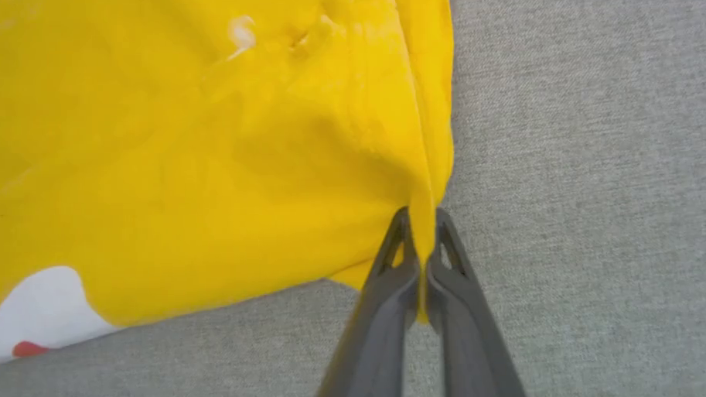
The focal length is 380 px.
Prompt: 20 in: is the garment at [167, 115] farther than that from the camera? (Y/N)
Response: N.

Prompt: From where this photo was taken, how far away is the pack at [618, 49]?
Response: No pack in this image.

